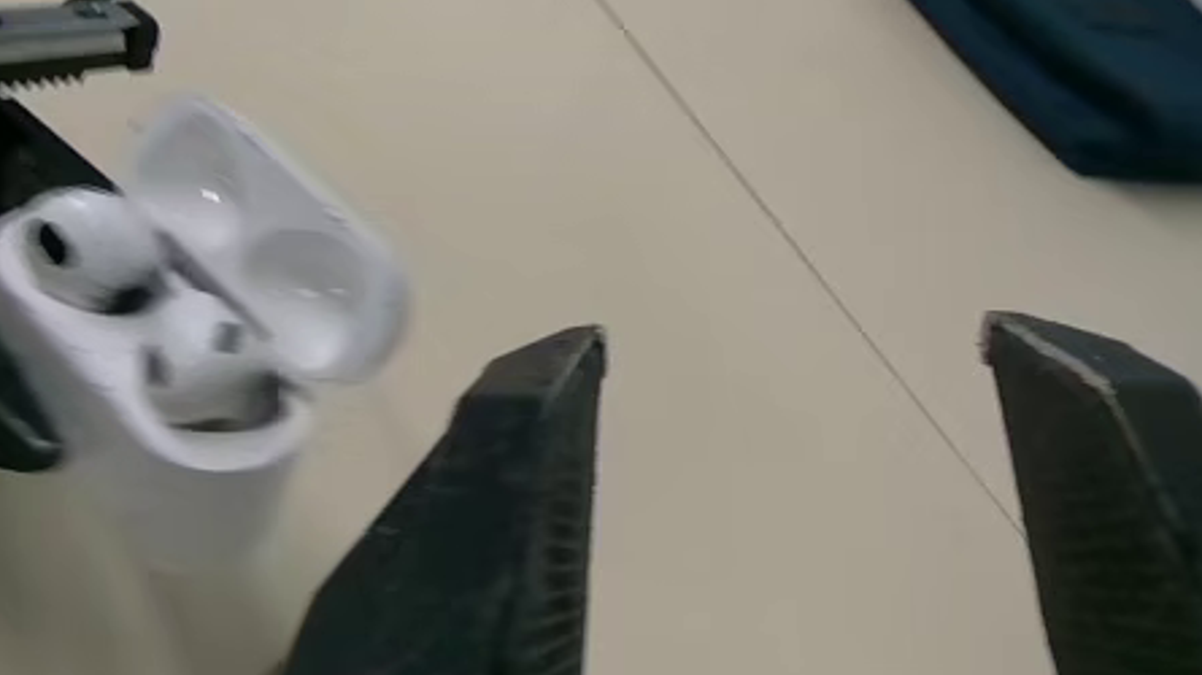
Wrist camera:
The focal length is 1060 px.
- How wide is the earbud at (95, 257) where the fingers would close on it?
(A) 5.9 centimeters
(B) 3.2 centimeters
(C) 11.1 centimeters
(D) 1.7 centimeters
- (D)
